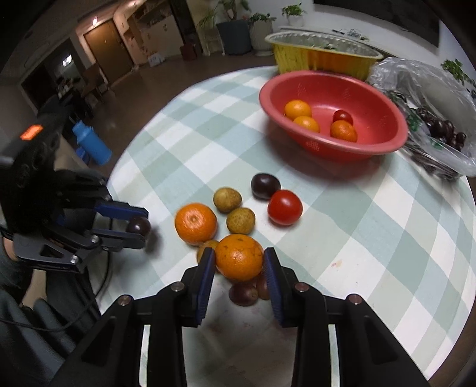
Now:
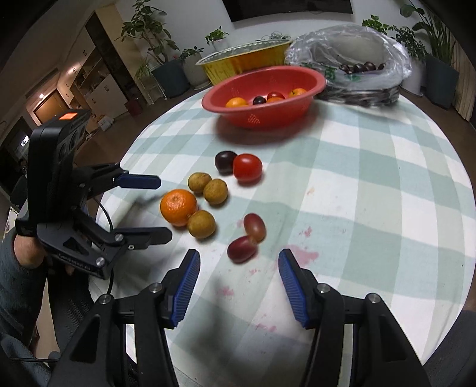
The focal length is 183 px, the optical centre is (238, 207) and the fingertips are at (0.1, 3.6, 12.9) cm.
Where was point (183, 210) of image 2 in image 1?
[198, 235]
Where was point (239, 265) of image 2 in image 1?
[239, 307]
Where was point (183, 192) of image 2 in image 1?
[204, 211]
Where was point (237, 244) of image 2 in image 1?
[242, 291]
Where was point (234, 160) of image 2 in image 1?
[274, 193]
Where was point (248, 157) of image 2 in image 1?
[290, 197]
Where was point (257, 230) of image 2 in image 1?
[266, 288]
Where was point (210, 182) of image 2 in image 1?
[238, 211]
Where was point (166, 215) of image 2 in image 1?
[179, 231]
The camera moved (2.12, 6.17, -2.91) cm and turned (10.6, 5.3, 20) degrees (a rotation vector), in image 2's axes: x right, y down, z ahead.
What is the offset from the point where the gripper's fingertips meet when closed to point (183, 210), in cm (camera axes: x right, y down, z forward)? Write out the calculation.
Same point in image 1: (198, 235)
Lens distortion: small
Without the rotation = (198, 235) rotated by (-10.6, -5.3, -20) degrees = (197, 288)
Parallax in y = 288 - 210 = 78 px
Pixels from centre = 288 - 207 = 81 px
Depth = (focal length × move down - pixels from centre × move ahead) / parallax = (183 × 6.17 - 81 × (-2.91)) / 78 = (1129.11 - (-235.71)) / 78 = 1364.82 / 78 = 17.5 cm
Right of the camera ≈ -5.5 cm
Down from the camera ≈ 0.4 cm
Offset = (right, down, depth) - fingertips = (-5.5, 0.4, 17.5) - (0.1, 3.6, 12.9) = (-5.6, -3.2, 4.6) cm
Is that point where the fingertips would close? no
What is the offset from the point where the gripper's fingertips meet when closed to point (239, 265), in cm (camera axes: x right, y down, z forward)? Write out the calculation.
Same point in image 1: (239, 307)
Lens distortion: too large to triangulate
Depth by eye ≈ 15.2 cm
Right of the camera ≈ 0.1 cm
Down from the camera ≈ 5.1 cm
Offset = (right, down, depth) - fingertips = (0.1, 5.1, 15.2) - (0.1, 3.6, 12.9) = (0.0, 1.5, 2.3) cm
Is that point where the fingertips would close? no
